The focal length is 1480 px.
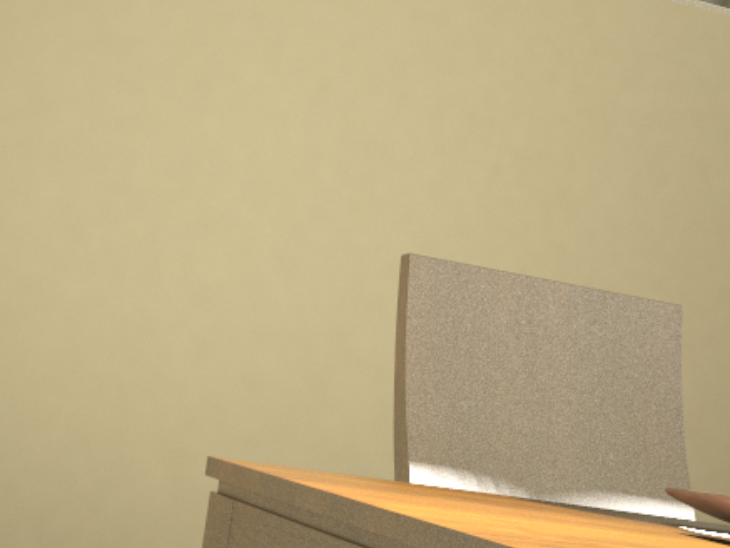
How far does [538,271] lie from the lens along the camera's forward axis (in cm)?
441

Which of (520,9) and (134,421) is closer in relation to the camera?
(134,421)

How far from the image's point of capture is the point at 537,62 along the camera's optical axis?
4429 mm

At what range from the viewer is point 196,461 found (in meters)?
3.98

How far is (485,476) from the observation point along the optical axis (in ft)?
5.01

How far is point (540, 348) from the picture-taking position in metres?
1.62

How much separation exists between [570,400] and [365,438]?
259 cm

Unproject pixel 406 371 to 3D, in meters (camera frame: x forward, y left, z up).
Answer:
(1.53, -0.04, -0.10)

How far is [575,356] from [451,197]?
269 centimetres

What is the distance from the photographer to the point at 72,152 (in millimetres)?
3858

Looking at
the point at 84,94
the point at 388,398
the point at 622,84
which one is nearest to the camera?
the point at 84,94

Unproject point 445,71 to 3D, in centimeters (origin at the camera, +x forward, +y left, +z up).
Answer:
(431, -23, 58)

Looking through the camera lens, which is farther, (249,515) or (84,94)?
(84,94)

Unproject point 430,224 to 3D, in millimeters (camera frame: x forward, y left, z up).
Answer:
(4275, -183, 141)

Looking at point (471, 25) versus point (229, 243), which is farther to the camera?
point (471, 25)

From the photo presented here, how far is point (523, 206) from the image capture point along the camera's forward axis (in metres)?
4.40

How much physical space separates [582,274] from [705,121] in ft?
2.11

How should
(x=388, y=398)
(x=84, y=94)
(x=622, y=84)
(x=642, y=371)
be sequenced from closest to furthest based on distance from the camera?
(x=642, y=371), (x=84, y=94), (x=388, y=398), (x=622, y=84)

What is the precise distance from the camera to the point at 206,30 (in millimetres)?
4017

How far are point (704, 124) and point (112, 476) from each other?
2.12 metres

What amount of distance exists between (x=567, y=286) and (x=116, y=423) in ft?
7.99

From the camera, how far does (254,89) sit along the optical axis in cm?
407

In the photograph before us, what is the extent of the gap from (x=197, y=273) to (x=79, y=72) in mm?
623
